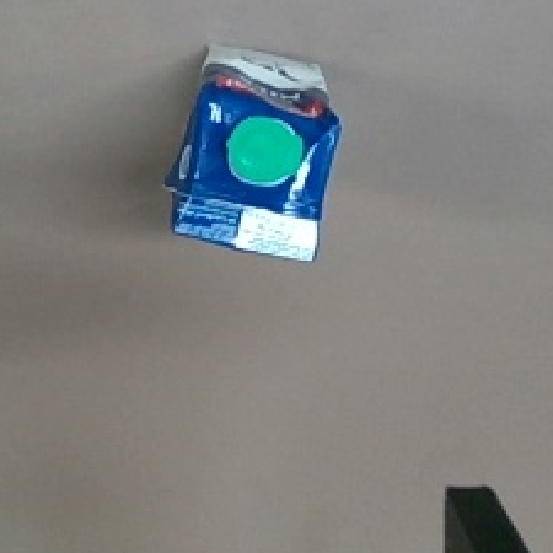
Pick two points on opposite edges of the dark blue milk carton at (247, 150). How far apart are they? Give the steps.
Actual size: about 7.1 cm
Opposite edges: (184, 137), (331, 167)
Size in pixels = sqrt((331 - 184)^2 + (167 - 137)^2) = 150 px
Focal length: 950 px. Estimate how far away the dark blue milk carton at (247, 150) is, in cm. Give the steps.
Depth = focal length * actual size / size in pixels = 950 * 7.1 / 150 = 45.0 cm
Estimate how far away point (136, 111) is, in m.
0.640
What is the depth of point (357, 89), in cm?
63.8
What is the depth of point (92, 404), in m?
0.677
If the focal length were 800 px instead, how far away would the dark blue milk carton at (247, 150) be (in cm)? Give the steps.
Depth = focal length * actual size / size in pixels = 800 * 7.1 / 150 = 37.9 cm
